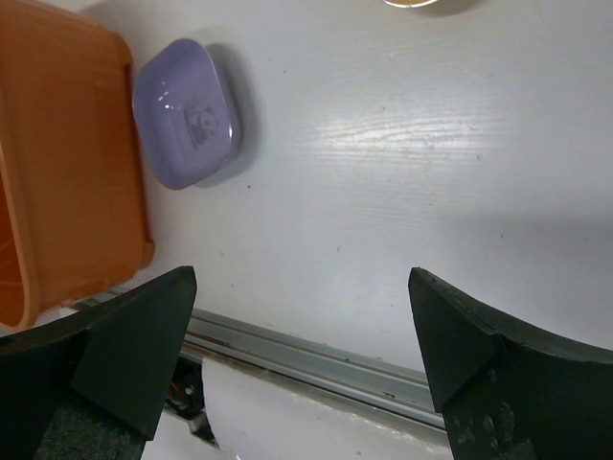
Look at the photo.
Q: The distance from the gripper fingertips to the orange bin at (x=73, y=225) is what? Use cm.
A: 38.1 cm
